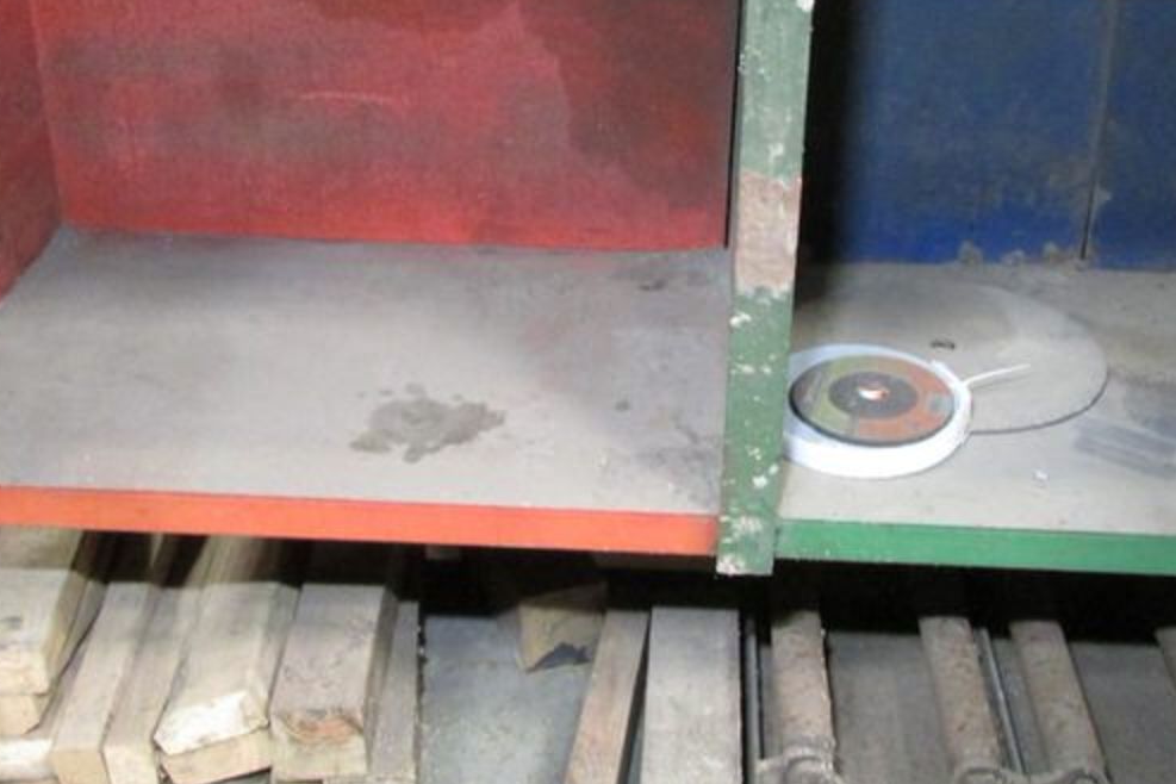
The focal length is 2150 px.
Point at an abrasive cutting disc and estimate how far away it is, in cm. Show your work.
Position in the image: (964, 336)
Edge pixels: (807, 284), (1103, 383)
Size in the image = √((1103 - 807)² + (383 - 284)²) = 312 px
Physical size ≈ 24.7 cm
Depth = focal length · physical size / size in the image = 2150 · 24.7 / 312 = 170.2 cm
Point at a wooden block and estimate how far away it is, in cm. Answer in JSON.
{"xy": [690, 773], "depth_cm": 152.8}
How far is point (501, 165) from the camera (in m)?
1.78
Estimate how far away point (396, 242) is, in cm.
181.0
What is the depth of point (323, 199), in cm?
180.1
